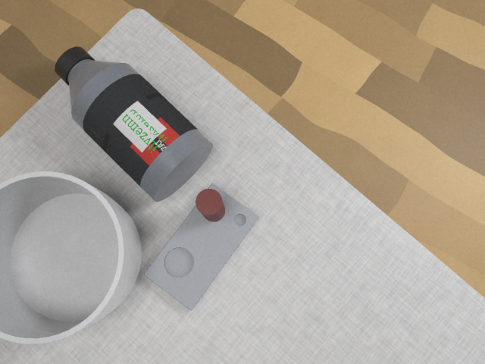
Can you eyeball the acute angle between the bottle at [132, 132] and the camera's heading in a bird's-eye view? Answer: Approximately 46 deg
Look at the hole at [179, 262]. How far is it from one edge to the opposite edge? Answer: Approximately 2.4 centimetres
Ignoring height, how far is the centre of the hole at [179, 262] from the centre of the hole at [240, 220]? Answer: Approximately 5.9 centimetres
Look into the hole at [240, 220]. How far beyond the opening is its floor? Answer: Approximately 0.4 centimetres
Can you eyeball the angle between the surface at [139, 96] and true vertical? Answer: Approximately 60 deg
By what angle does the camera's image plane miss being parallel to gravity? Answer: Approximately 80 deg
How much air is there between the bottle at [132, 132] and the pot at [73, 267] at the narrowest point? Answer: Approximately 2.2 centimetres
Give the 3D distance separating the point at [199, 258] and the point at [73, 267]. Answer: Approximately 10.4 centimetres
